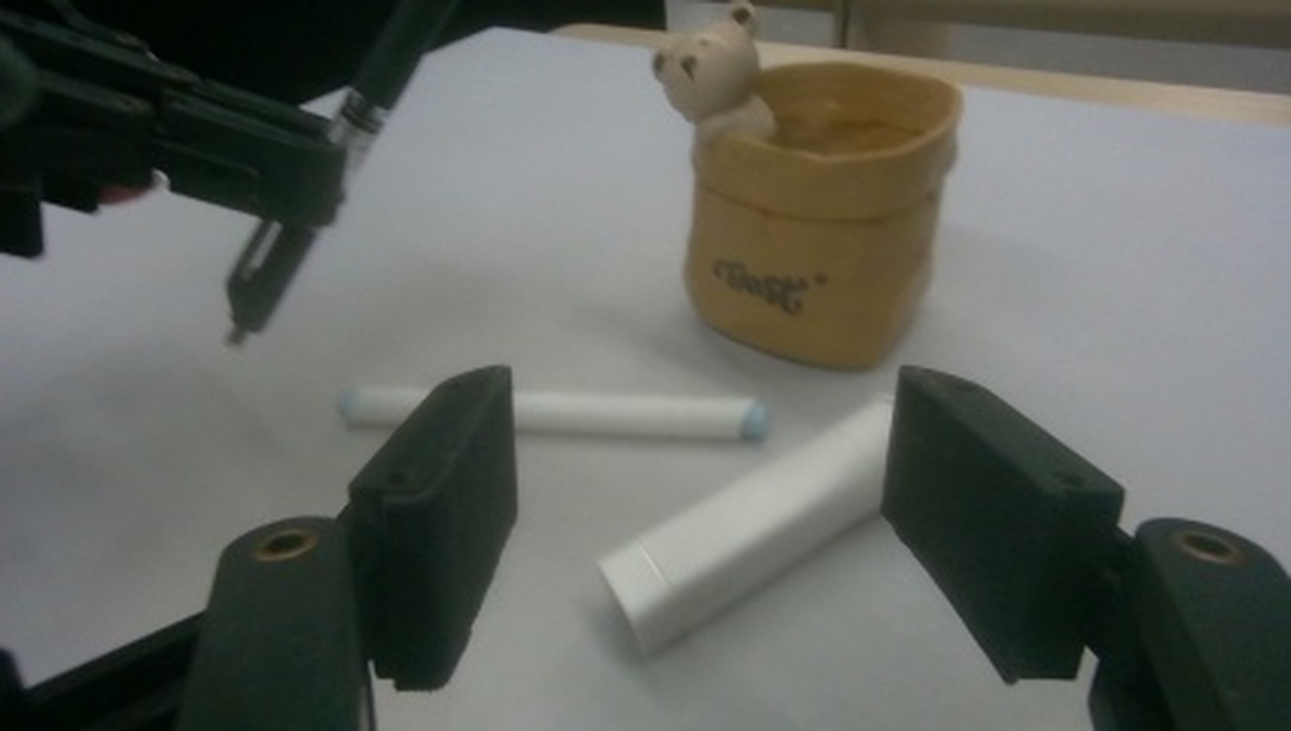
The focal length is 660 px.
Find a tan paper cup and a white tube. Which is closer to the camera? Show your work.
Tan paper cup: pixel (808, 257), depth ≈ 19.2 cm
White tube: pixel (732, 540), depth ≈ 15.5 cm
Compare the depths: 15.5 < 19.2
Closer: white tube
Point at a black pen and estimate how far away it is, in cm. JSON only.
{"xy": [281, 242], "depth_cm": 18.5}
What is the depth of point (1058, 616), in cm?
6.9
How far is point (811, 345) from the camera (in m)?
0.212
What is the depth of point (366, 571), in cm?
6.7
